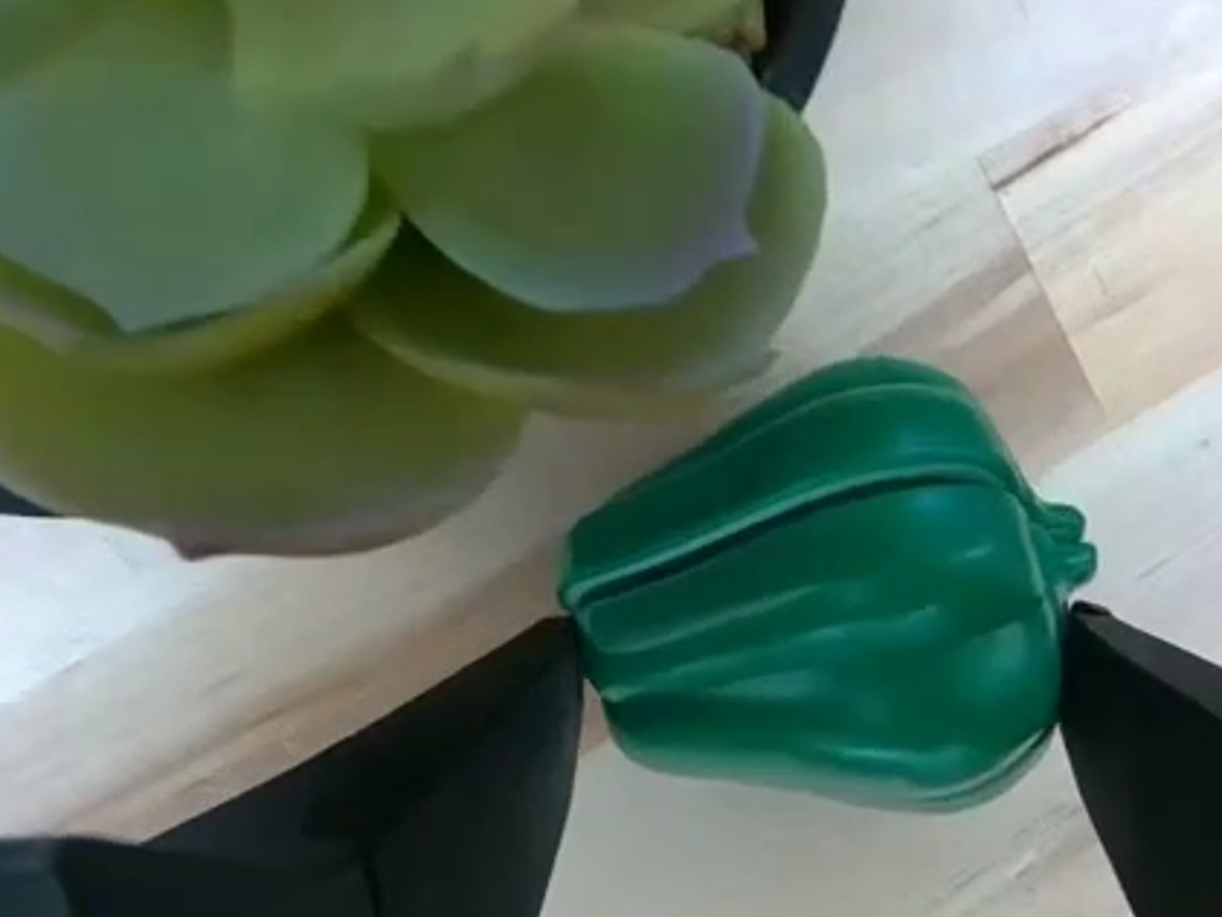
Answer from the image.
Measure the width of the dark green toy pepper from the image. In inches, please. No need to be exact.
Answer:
2 in
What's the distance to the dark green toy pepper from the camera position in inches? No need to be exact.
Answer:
4 in
